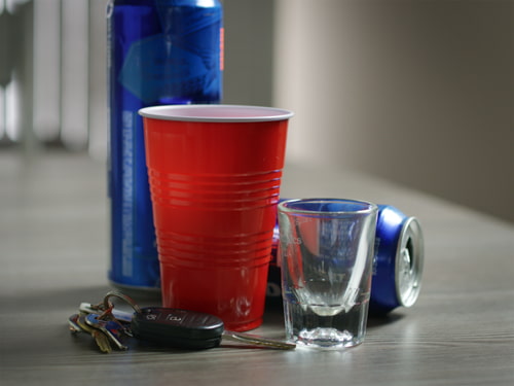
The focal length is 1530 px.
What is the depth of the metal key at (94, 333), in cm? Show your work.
Opposite edges: (78, 314), (111, 352)
Real size ~ 2.7 cm
Apparent size = sqrt((111 - 78)**2 + (352 - 314)**2) = 50 px
Depth = focal length * real size / apparent size = 1530 * 2.7 / 50 = 82.6 cm
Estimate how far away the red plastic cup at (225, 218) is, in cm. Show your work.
Opposite edges: (229, 104), (230, 329)
Real size ~ 12.5 cm
Apparent size = sqrt((230 - 229)**2 + (329 - 104)**2) = 225 px
Depth = focal length * real size / apparent size = 1530 * 12.5 / 225 = 85.0 cm
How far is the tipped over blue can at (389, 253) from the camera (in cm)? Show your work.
Opposite edges: (270, 260), (424, 259)
Real size ~ 8.8 cm
Apparent size = sqrt((424 - 270)**2 + (260 - 259)**2) = 154 px
Depth = focal length * real size / apparent size = 1530 * 8.8 / 154 = 87.4 cm
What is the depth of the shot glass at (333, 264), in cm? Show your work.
Opposite edges: (327, 198), (327, 348)
Real size ~ 8.0 cm
Apparent size = 348 - 198 = 150 px
Depth = focal length * real size / apparent size = 1530 * 8.0 / 150 = 81.6 cm
